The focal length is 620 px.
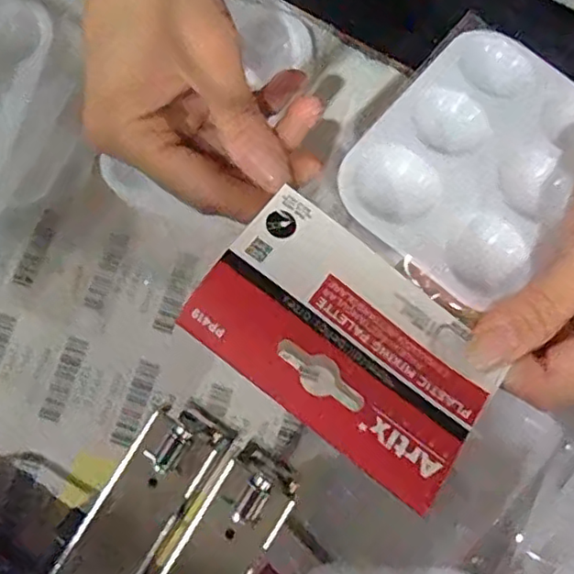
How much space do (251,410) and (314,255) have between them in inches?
5.26

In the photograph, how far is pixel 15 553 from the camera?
0.995 feet

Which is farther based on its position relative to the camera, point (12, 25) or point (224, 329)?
point (12, 25)

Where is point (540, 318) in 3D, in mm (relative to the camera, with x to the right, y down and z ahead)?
(85, 11, 210)

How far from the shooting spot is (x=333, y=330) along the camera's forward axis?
20.9cm

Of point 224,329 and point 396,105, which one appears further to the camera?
point 396,105

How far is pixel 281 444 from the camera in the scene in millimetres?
320

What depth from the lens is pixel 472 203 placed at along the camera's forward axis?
23.7 centimetres

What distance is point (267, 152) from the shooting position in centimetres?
22.9

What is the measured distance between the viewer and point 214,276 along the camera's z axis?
211 millimetres

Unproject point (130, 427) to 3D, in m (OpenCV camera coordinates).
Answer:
(-0.079, 0.071, 0.324)

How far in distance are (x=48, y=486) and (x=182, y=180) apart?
0.600 feet

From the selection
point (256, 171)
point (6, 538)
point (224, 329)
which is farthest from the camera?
point (6, 538)

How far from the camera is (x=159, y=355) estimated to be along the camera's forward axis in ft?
1.087

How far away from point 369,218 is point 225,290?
0.202ft

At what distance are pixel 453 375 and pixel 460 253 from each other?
0.046m

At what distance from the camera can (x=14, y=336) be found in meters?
0.332

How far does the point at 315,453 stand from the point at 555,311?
14.7cm

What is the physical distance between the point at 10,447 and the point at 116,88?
204mm

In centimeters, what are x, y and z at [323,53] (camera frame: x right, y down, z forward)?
(2.1, -13.4, 35.0)

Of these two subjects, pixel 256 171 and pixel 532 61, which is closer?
pixel 256 171

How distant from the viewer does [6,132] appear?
0.301m

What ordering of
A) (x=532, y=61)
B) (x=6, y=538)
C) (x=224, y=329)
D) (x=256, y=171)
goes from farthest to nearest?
(x=6, y=538)
(x=532, y=61)
(x=256, y=171)
(x=224, y=329)
